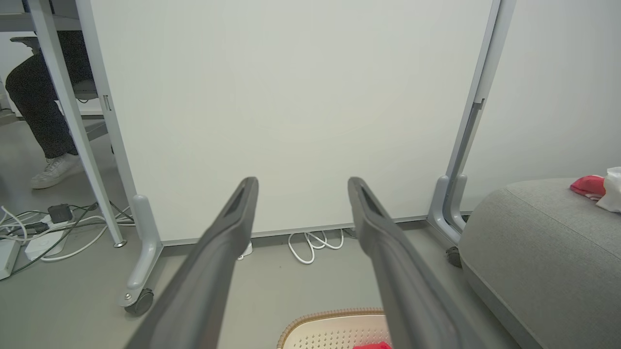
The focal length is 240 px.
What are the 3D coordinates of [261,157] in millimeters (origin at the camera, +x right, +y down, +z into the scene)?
(-131, -28, 653)

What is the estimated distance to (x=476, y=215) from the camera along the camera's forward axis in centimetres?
59.6

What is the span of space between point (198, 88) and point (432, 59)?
606 millimetres

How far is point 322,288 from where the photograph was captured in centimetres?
66.7

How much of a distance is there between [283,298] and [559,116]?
1.094 meters

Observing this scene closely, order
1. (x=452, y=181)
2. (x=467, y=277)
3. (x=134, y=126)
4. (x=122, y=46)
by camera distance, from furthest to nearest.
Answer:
(x=452, y=181), (x=467, y=277), (x=134, y=126), (x=122, y=46)

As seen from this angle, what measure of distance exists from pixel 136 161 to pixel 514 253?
897mm

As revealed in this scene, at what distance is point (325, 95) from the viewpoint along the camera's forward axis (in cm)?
61.7

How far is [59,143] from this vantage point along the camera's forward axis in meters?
1.214

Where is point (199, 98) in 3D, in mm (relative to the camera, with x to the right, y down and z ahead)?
(-262, -166, 563)

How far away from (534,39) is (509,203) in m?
0.522

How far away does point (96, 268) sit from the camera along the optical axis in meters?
0.700

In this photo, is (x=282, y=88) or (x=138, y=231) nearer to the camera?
(x=282, y=88)

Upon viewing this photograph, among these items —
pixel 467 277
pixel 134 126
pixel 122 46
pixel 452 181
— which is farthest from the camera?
pixel 452 181

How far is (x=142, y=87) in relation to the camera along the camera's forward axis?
53.3 cm

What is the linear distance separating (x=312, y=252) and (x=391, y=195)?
0.325 metres

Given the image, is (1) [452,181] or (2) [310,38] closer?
(2) [310,38]

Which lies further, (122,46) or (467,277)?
(467,277)

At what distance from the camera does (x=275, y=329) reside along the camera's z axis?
55.7 cm

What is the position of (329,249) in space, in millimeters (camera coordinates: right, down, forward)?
(70, 281, 806)

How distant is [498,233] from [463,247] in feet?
0.422

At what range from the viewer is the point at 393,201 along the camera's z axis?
80.8 centimetres

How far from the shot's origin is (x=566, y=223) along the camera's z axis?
411 mm
